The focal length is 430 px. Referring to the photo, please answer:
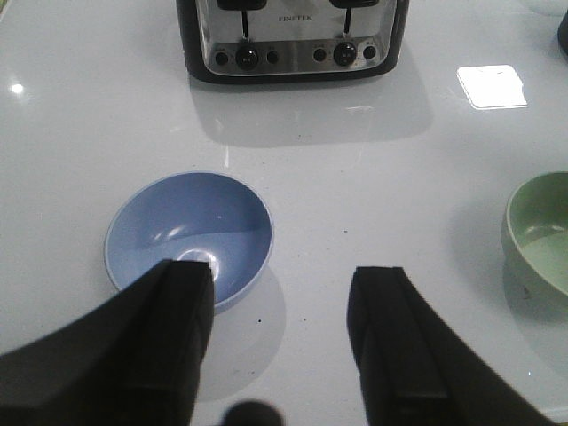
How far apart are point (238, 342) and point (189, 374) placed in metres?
0.282

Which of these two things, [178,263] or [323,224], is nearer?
[178,263]

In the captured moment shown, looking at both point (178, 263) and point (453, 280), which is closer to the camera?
point (178, 263)

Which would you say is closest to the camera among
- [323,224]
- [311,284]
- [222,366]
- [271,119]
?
[222,366]

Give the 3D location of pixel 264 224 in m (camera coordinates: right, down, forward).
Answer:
(-0.018, 0.027, 0.382)

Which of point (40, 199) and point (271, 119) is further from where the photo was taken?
point (271, 119)

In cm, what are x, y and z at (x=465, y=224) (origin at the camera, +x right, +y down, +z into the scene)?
(17.6, 3.0, 42.5)

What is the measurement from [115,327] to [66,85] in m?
0.558

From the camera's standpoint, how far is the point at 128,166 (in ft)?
1.556

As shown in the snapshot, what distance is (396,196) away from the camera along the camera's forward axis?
1.467 feet

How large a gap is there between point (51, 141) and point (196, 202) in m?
0.211

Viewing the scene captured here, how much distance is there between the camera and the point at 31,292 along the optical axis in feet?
1.263

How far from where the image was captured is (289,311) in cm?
37.3

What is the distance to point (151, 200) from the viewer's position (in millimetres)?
389

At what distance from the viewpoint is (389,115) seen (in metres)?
0.521

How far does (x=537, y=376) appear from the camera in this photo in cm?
34.0

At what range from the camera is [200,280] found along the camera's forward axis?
10.5 cm

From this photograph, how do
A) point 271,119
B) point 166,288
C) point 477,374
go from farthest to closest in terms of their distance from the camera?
point 271,119 → point 166,288 → point 477,374

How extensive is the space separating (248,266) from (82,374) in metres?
0.318

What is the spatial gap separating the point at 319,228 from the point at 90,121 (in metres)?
0.304

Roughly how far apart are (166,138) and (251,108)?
108mm

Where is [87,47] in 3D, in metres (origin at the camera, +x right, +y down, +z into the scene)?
(-0.273, -0.202, 0.607)

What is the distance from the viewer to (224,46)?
0.503 meters
